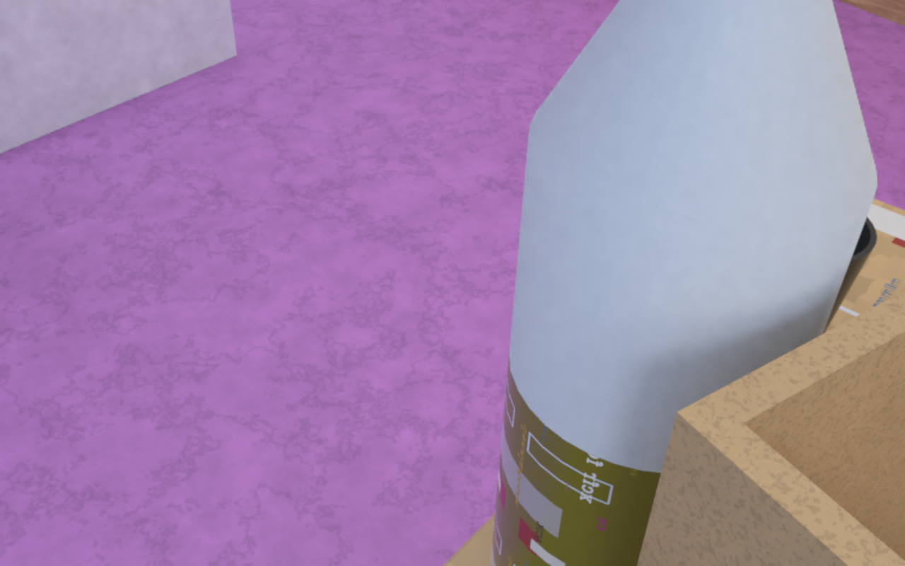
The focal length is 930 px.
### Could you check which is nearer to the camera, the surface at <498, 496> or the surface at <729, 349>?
surface at <729, 349>

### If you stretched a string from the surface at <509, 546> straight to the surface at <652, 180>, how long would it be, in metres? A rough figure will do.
0.16

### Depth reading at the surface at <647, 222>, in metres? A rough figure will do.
0.21

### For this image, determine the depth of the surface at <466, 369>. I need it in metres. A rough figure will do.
1.47

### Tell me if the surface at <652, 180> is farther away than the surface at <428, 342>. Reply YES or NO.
NO

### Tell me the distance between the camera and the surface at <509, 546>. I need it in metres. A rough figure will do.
0.32

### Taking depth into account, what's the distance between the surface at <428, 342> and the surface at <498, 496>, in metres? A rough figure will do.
1.20

